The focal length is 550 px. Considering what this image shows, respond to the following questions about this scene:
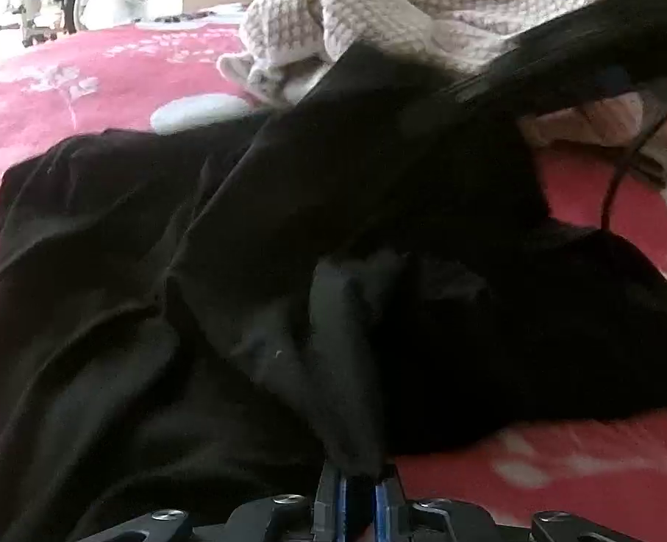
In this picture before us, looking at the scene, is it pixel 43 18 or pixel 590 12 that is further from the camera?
pixel 43 18

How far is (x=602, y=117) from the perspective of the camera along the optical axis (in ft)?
1.464

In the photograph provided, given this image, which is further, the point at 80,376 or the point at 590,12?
the point at 80,376

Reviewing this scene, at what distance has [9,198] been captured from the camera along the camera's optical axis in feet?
1.086

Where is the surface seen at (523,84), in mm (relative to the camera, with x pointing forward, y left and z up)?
(197, -72, 74)

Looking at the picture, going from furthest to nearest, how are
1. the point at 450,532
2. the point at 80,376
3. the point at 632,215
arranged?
the point at 632,215 > the point at 80,376 > the point at 450,532

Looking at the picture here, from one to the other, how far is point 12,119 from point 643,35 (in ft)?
1.758

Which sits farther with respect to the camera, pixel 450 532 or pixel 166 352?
pixel 166 352

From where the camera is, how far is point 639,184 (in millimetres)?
479

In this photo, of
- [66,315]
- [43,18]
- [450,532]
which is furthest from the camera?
[43,18]

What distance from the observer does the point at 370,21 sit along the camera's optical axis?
44.1cm

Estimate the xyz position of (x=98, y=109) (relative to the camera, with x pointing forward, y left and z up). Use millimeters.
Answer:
(494, 230, 165)

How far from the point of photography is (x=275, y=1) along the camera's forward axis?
497 millimetres

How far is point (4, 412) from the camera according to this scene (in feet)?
0.638

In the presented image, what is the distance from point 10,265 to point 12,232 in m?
0.043

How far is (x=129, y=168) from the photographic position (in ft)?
1.083

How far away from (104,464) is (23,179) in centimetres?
25.1

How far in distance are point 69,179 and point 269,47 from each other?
259mm

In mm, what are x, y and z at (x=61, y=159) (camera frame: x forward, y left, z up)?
(334, 182, 79)

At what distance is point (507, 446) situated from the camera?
227 millimetres

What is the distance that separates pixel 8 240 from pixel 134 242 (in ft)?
0.283

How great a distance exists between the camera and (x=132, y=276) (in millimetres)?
268

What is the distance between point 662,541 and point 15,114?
24.63 inches
